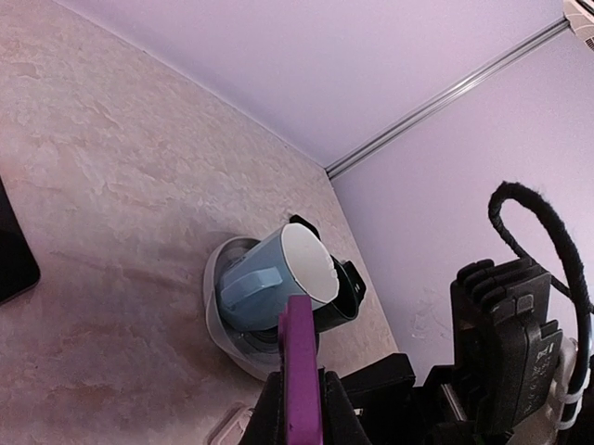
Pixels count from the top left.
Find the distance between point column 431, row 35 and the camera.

65.3 cm

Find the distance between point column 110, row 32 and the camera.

41.4 cm

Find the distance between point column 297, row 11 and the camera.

53.4 cm

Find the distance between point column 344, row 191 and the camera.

98.7 cm

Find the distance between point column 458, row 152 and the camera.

80.2 cm

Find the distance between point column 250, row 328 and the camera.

31.3 cm

